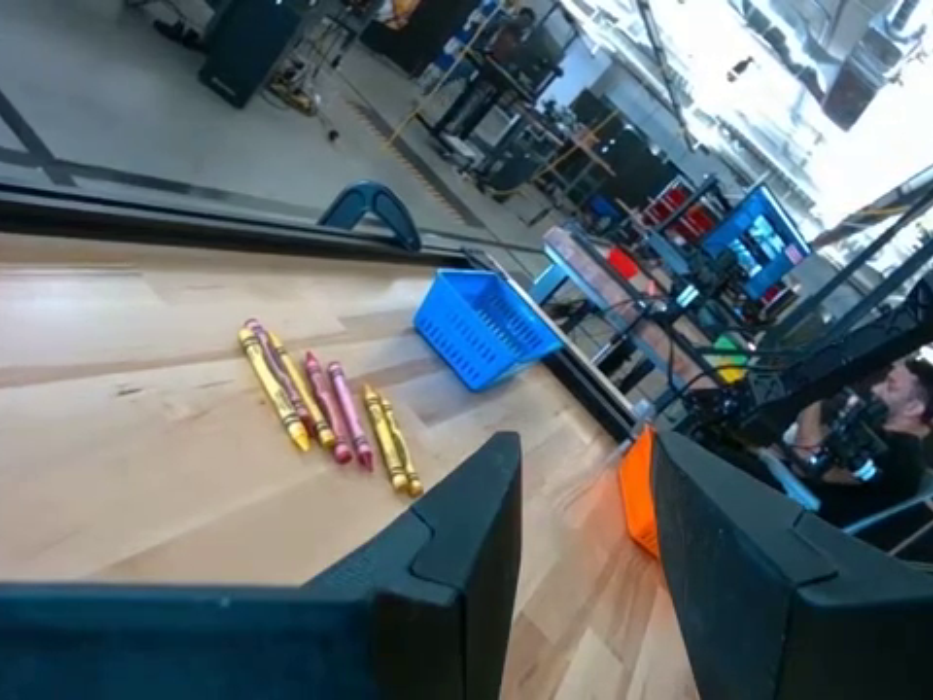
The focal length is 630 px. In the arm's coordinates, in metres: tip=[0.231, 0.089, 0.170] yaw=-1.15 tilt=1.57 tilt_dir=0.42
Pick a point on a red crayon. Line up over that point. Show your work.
Red crayon: at (323, 391)
Spot straight below the gripper: below the picture
Offset right in the picture ≈ -0.042 m
Offset up in the picture ≈ 0.266 m
Picture right, in the arm's axes = (cos(yaw), sin(yaw)) = (cos(-1.15), sin(-1.15)) = (0.408, -0.913)
Picture up, in the arm's axes = (-sin(yaw), cos(yaw)) = (0.913, 0.408)
Move = offset right · picture right + offset up · picture up = -0.042 · (0.408, -0.913) + 0.266 · (0.913, 0.408) = (0.226, 0.147) m
Goal = tip + move = (0.231, 0.089) + (0.226, 0.147) = (0.457, 0.236) m
Distance to move = √(0.226² + 0.147²) = 0.270 m
Lined up already (within 0.02 m)? 0.270 ≥ 0.02, so no
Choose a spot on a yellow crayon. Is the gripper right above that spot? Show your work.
Yellow crayon: at (249, 341)
Spot straight below the gripper: below the picture
Offset right in the picture ≈ -0.094 m
Offset up in the picture ≈ 0.261 m
Picture right, in the arm's axes = (cos(yaw), sin(yaw)) = (cos(-1.15), sin(-1.15)) = (0.408, -0.913)
Picture up, in the arm's axes = (-sin(yaw), cos(yaw)) = (0.913, 0.408)
Move = offset right · picture right + offset up · picture up = -0.094 · (0.408, -0.913) + 0.261 · (0.913, 0.408) = (0.200, 0.192) m
Goal = tip + move = (0.231, 0.089) + (0.200, 0.192) = (0.431, 0.281) m
Distance to move = √(0.200² + 0.192²) = 0.277 m
Lined up (within 0.02 m)? 0.277 ≥ 0.02, so no
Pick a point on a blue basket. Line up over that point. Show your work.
Blue basket: at (490, 337)
Spot straight below the gripper: below the picture
Offset right in the picture ≈ 0.039 m
Offset up in the picture ≈ 0.423 m
Picture right, in the arm's axes = (cos(yaw), sin(yaw)) = (cos(-1.15), sin(-1.15)) = (0.408, -0.913)
Picture up, in the arm's axes = (-sin(yaw), cos(yaw)) = (0.913, 0.408)
Move = offset right · picture right + offset up · picture up = 0.039 · (0.408, -0.913) + 0.423 · (0.913, 0.408) = (0.402, 0.137) m
Goal = tip + move = (0.231, 0.089) + (0.402, 0.137) = (0.633, 0.226) m
Distance to move = √(0.402² + 0.137²) = 0.425 m
Lined up already (within 0.02 m)? 0.425 ≥ 0.02, so no
